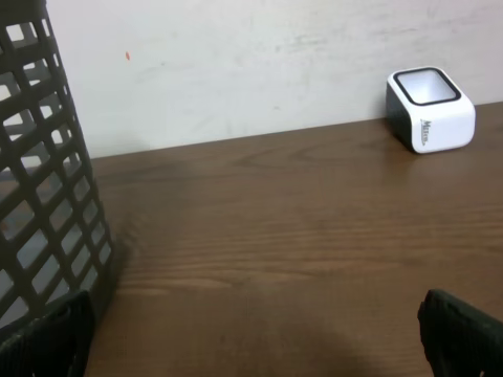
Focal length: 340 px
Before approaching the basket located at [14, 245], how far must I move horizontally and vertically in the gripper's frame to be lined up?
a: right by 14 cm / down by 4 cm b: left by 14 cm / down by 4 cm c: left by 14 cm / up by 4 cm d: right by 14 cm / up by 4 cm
b
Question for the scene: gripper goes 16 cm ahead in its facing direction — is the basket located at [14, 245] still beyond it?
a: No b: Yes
a
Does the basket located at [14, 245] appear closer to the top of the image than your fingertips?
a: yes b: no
a
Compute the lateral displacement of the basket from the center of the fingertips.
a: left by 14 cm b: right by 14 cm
a
